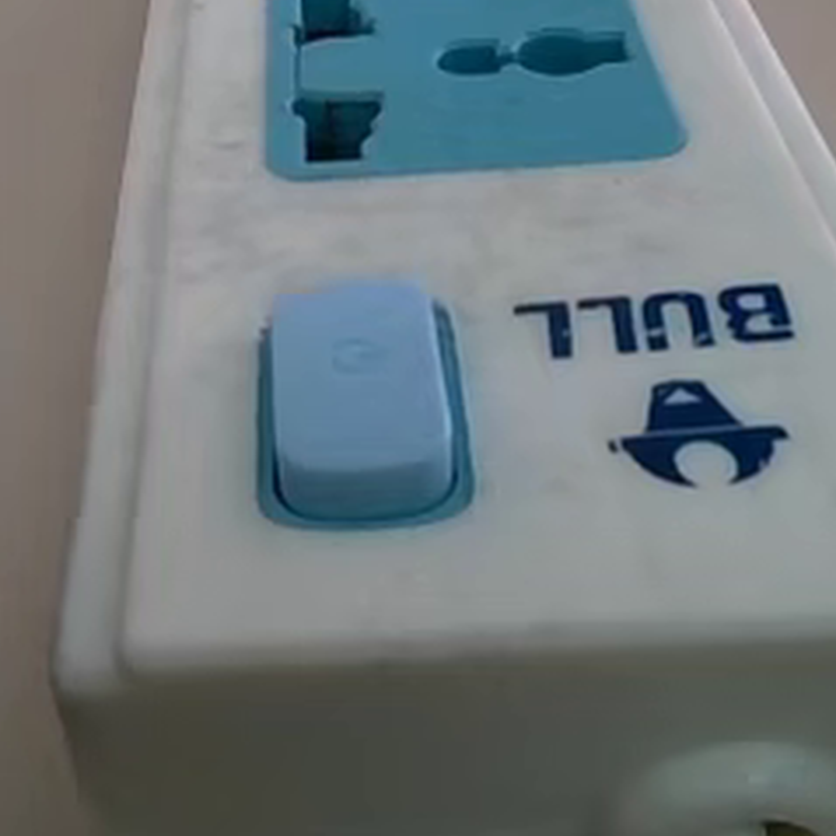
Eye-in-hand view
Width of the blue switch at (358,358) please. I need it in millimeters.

approximately 12 mm

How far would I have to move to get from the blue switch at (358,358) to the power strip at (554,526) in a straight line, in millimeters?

approximately 16 mm

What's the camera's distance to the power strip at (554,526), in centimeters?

approximately 7.7 cm

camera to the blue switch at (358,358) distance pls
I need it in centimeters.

approximately 8.4 cm

